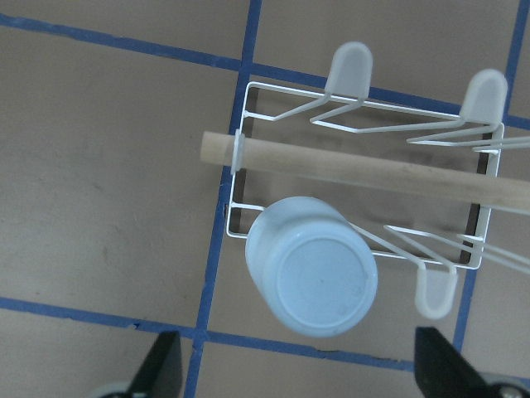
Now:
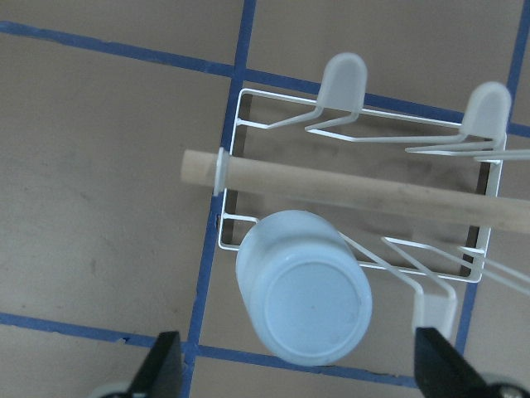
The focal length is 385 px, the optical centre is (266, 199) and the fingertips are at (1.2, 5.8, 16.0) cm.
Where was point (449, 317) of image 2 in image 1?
[449, 292]
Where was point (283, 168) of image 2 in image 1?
[296, 148]
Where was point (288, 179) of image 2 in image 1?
[301, 158]
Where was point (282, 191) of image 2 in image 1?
[295, 169]
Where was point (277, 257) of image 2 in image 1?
[289, 234]
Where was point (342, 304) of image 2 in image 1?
[349, 278]
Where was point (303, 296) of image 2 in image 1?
[312, 270]
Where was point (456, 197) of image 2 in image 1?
[457, 176]
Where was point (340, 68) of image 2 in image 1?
[348, 56]
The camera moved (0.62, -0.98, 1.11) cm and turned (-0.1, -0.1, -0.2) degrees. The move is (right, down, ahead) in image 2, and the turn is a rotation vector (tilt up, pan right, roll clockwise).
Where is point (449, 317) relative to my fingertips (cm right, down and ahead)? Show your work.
Match in image 1: (449, 292)
Lens distortion: small
With the camera's turn undone = (449, 292) rotated by (0.1, 0.1, 0.2) degrees = (449, 292)
Parallax in y = 292 - 317 = -25 px
Pixels from centre = 292 - 199 = 93 px
Depth = (focal length · move down - pixels from centre · move ahead) / parallax = (385 · (-0.98) - 93 · 1.11) / (-25) = (-377.3 - 103.23) / (-25) = -480.53 / (-25) = 19.2 cm
Right of the camera = (x - centre x) · depth / focal length = (449 - 266) · 19.2 / 385 = 9.1 cm
Down from the camera = (y - centre y) · depth / focal length = (317 - 199) · 19.2 / 385 = 5.9 cm
From the fingertips = (right, down, depth) - fingertips = (9.1, 5.9, 19.2) - (1.2, 5.8, 16.0) = (7.9, 0.1, 3.2) cm
Between the fingers? no
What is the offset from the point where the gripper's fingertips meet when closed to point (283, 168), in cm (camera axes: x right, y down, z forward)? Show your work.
Match in image 1: (296, 148)
Lens distortion: small
With the camera's turn undone = (296, 148) rotated by (0.1, 0.1, 0.2) degrees = (297, 147)
Parallax in y = 147 - 168 = -21 px
Pixels from centre = 147 - 199 = -52 px
Depth = (focal length · move down - pixels from centre · move ahead) / parallax = (385 · (-0.98) - (-52) · 1.11) / (-21) = (-377.3 - (-57.72)) / (-21) = -319.58 / (-21) = 15.2 cm
Right of the camera = (x - centre x) · depth / focal length = (283 - 266) · 15.2 / 385 = 0.7 cm
Down from the camera = (y - centre y) · depth / focal length = (168 - 199) · 15.2 / 385 = -1.2 cm
From the fingertips = (right, down, depth) - fingertips = (0.7, -1.2, 15.2) - (1.2, 5.8, 16.0) = (-0.5, -7.0, -0.8) cm
Between the fingers? no
